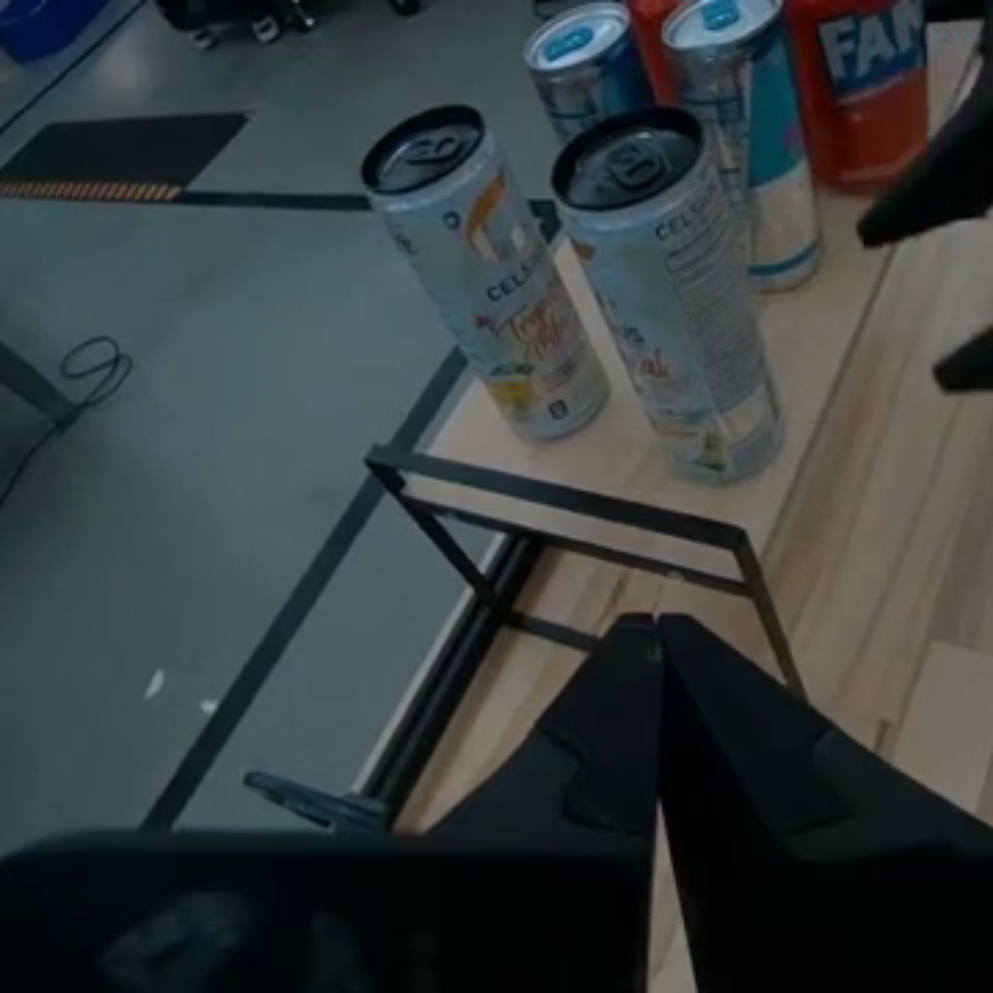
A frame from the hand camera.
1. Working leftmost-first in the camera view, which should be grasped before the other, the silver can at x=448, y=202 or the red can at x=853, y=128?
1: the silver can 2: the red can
1
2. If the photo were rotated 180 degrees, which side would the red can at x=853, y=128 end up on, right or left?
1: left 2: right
1
